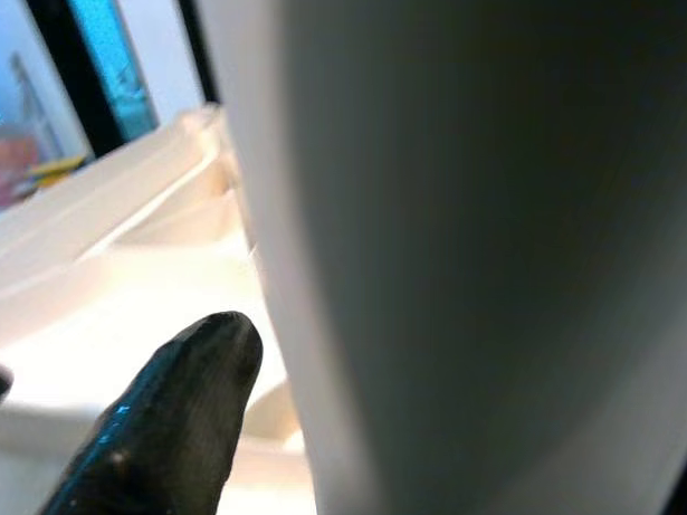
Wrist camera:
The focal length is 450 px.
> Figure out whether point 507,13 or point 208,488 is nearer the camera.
Point 208,488.
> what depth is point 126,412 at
0.065 m.
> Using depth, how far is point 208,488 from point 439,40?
0.092 m.
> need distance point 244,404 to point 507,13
0.098 m.
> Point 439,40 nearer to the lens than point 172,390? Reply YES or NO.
NO.
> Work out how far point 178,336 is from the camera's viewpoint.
0.082 m.
